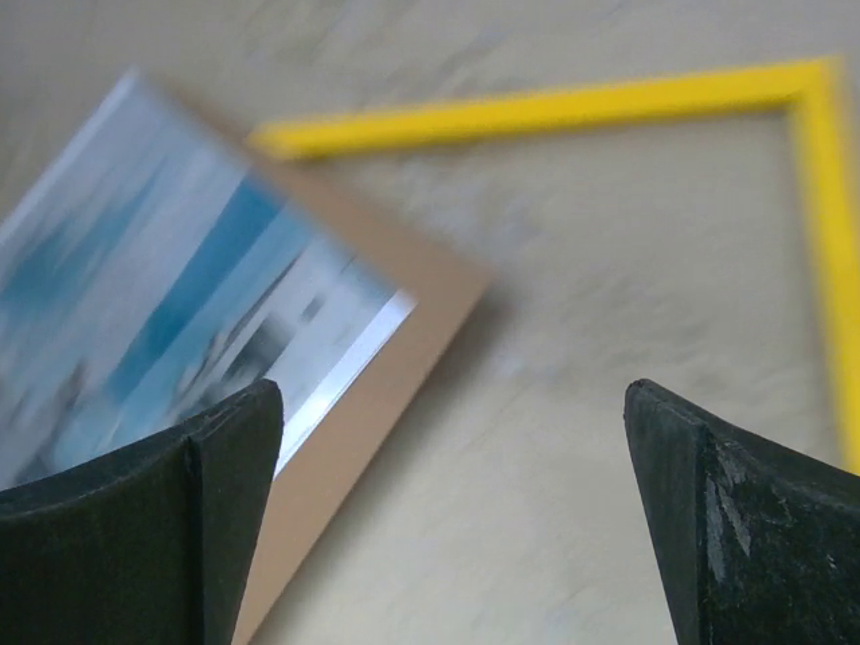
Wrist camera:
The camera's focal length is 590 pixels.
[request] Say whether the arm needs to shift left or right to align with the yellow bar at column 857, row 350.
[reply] Easy: right.
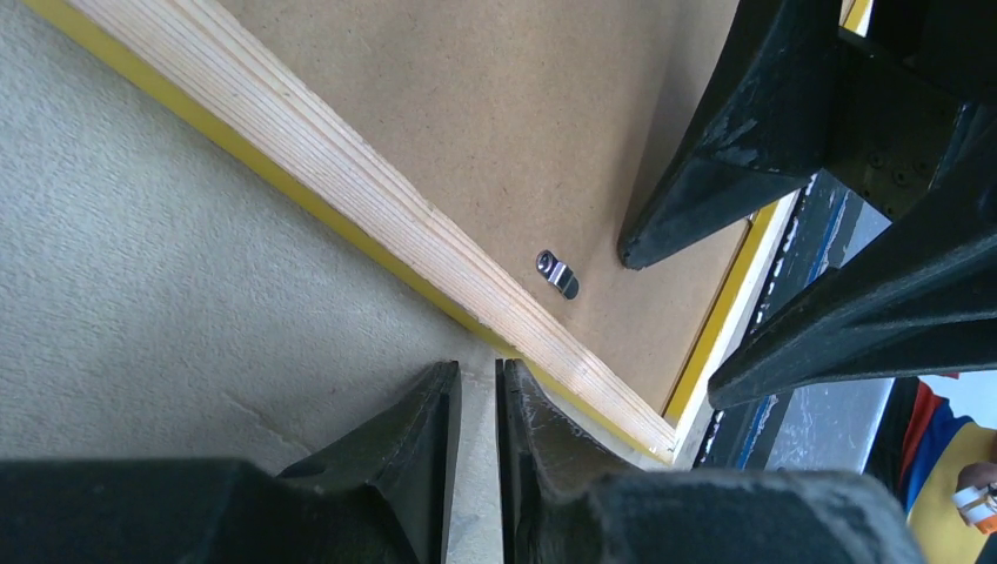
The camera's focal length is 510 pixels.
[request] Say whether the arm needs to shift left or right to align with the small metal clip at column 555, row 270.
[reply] Easy: right.
